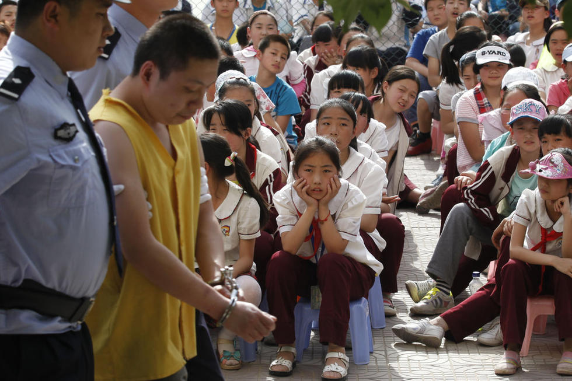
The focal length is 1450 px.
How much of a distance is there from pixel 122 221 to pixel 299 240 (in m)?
3.86

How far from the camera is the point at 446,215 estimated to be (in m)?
9.70

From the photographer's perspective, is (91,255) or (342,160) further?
(342,160)

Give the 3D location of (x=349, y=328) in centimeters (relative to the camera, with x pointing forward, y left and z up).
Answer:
(797, -35, -76)

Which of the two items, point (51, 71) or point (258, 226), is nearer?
point (51, 71)

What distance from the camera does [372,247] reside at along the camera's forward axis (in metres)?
8.13

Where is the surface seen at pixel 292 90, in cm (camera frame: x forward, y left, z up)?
(1200, -6, 82)

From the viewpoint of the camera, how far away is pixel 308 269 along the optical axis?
760 centimetres

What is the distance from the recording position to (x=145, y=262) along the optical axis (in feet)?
11.6

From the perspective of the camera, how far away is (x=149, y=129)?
12.1 feet

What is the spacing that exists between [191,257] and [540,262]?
3613 mm

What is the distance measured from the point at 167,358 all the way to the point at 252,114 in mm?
5836

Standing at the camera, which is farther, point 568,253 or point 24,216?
point 568,253

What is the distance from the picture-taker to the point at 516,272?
743cm

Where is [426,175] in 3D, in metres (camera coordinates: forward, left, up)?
(14.28, -1.39, 0.15)

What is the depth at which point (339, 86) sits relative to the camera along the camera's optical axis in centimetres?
1098

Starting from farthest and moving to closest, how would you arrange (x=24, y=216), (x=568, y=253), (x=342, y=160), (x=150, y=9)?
(x=342, y=160), (x=568, y=253), (x=150, y=9), (x=24, y=216)

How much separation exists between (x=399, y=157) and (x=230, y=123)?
272cm

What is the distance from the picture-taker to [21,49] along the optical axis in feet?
10.6

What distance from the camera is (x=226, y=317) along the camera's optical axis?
3719mm

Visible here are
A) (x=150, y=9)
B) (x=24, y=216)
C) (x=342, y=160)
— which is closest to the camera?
(x=24, y=216)

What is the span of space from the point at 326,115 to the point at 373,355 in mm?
1644

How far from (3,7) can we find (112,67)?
9.01 meters
